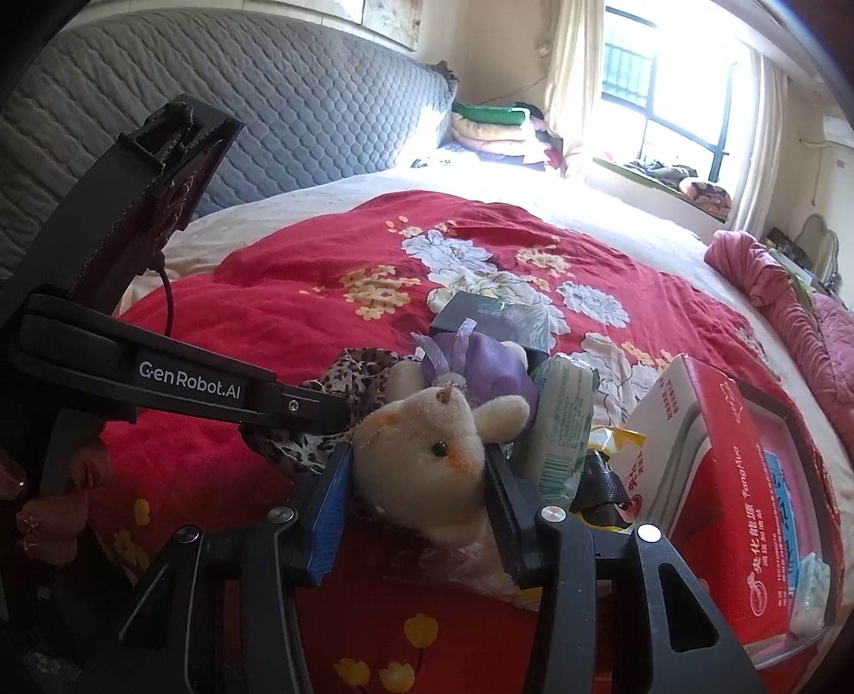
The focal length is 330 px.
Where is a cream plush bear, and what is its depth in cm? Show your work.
Location: (419, 456)
Edge pixels: (358, 424), (483, 472)
Size in the image = √((483 − 358)² + (472 − 424)²) = 134 px
Real size ≈ 4.5 cm
Depth = focal length × real size / size in the image = 330 × 4.5 / 134 = 11.1 cm
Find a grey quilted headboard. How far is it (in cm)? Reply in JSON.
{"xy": [330, 104], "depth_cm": 70.8}
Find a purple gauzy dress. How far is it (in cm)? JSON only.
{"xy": [469, 360], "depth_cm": 13.8}
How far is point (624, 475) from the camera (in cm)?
15.8
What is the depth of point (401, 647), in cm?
10.9
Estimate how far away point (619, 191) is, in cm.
213.6
